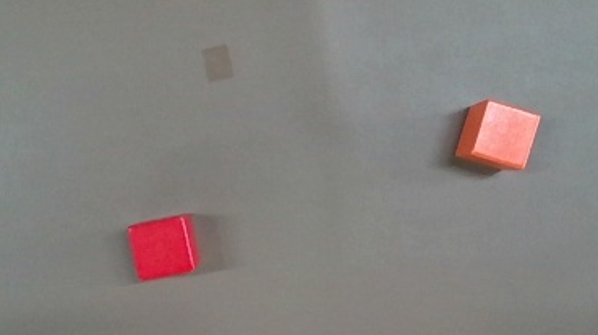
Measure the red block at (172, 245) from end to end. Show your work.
True span ≈ 5.4 cm
Edge pixels: (133, 254), (195, 241)
Apparent span = √((195 − 133)² + (254 − 241)²) = 63 px
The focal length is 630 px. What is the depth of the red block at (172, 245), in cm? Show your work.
Depth = focal length × true span ÷ apparent span = 630 × 5.4 ÷ 63 = 54.0 cm
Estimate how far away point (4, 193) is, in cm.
57.5
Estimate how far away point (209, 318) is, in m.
0.593
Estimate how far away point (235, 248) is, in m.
0.587
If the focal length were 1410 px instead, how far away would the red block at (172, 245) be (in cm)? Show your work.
Depth = focal length × true span ÷ apparent span = 1410 × 5.4 ÷ 63 = 120.9 cm
